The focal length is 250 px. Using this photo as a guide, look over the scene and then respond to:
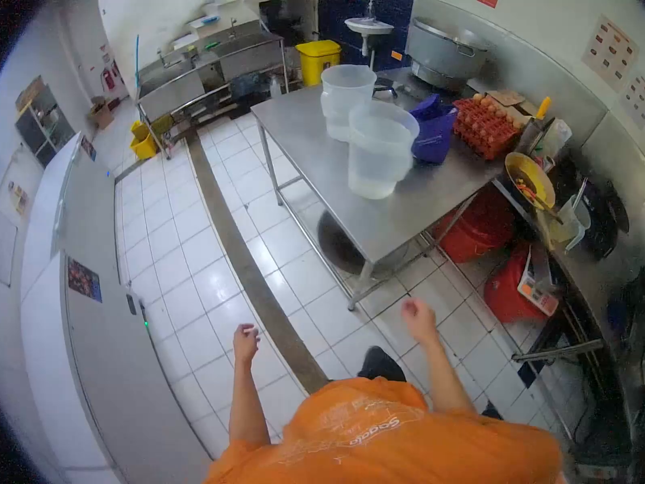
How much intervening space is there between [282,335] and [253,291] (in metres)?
0.343

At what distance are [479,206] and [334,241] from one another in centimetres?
89.5

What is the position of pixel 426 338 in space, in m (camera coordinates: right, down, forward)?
(0.219, 0.209, 0.470)

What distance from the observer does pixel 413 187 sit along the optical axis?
871mm

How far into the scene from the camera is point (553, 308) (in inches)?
35.25

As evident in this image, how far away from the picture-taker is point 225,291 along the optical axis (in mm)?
1538

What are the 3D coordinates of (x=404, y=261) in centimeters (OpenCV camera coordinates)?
(51.4, 12.3, 149.6)

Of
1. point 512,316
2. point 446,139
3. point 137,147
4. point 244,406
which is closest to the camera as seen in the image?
point 244,406

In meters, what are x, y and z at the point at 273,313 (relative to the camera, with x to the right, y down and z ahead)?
(-0.301, 0.433, 1.450)

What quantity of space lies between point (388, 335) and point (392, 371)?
0.717 metres

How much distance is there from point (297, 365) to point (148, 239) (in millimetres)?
1535

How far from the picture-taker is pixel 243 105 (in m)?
2.091

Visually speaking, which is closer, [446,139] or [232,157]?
[446,139]

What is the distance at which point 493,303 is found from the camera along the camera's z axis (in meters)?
1.321

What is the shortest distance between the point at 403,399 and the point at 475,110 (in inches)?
45.47

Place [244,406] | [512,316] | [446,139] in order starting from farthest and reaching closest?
1. [512,316]
2. [446,139]
3. [244,406]

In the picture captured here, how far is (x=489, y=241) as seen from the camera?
122.6 centimetres

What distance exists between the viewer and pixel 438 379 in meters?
0.385

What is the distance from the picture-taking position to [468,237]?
126.7 cm

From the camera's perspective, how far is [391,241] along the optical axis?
2.798 ft

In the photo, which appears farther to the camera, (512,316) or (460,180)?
(512,316)

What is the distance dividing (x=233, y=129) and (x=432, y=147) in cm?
198.8
